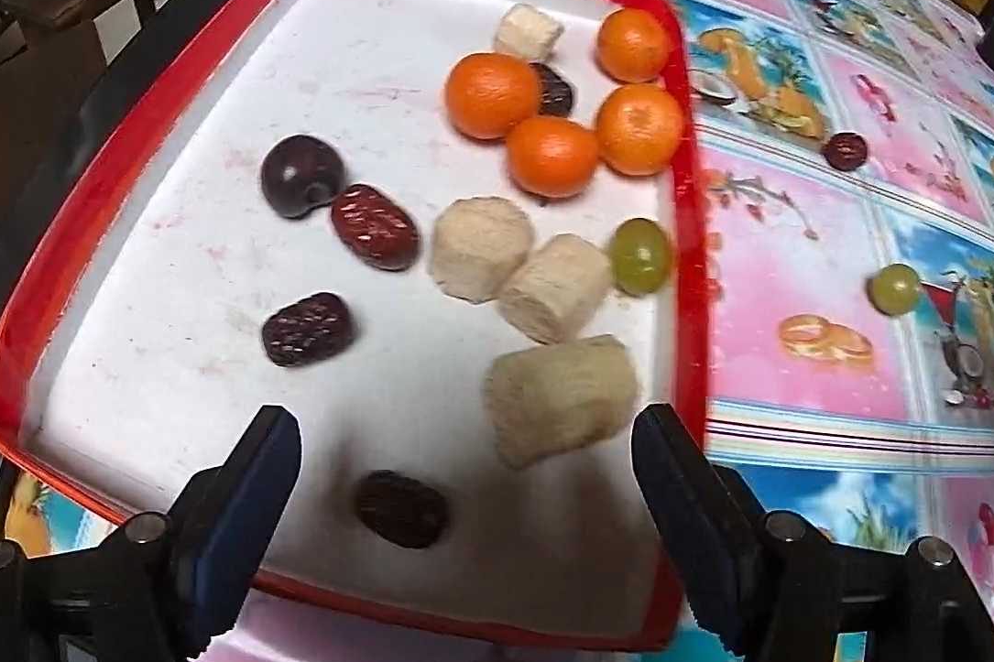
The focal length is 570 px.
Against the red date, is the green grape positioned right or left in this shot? Right.
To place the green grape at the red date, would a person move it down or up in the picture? Down.
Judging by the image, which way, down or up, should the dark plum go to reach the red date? Down.
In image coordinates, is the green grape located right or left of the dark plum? Right.
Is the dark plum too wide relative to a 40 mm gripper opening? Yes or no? No.
